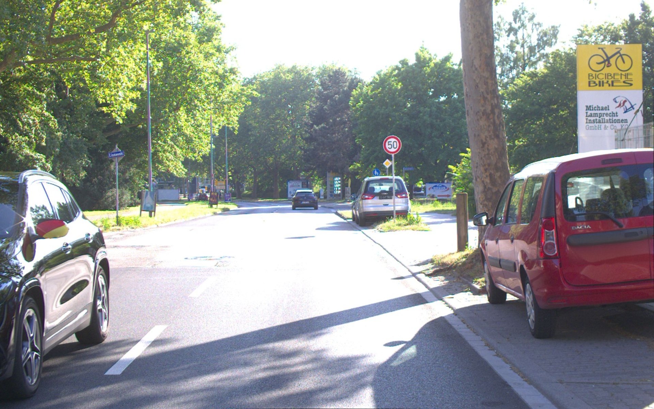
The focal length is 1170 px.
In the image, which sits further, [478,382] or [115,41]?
[115,41]

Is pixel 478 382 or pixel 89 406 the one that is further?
pixel 478 382

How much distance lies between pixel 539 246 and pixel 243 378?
10.2 feet

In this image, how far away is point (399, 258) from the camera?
22.4m

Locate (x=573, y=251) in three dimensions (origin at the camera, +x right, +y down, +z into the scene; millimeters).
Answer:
(2137, 437, 10040)

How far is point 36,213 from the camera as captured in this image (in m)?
9.14

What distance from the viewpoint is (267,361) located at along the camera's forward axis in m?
9.58

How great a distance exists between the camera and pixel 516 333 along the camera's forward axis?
1112 cm

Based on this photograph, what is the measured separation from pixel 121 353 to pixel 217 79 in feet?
211

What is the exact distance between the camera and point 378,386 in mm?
8452

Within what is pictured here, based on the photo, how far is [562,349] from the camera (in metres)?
10.1

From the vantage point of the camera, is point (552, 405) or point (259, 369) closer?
point (552, 405)

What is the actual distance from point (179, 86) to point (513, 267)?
198ft

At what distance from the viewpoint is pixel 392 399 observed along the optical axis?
8046 mm

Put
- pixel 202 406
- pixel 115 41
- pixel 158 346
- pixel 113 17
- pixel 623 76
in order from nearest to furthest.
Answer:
pixel 202 406 → pixel 158 346 → pixel 623 76 → pixel 113 17 → pixel 115 41

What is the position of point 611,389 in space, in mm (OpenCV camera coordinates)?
(1998, 1309, 8136)

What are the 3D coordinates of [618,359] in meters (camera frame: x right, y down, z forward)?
(2.37, 1.28, 9.43)

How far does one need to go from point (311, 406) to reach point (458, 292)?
7.72 metres

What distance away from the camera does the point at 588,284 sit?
1002cm

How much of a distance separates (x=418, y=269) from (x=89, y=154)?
4808cm

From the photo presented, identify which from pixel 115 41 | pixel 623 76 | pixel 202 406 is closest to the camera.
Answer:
pixel 202 406

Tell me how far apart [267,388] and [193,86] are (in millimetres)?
63020

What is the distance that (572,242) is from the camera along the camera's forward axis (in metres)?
10.1
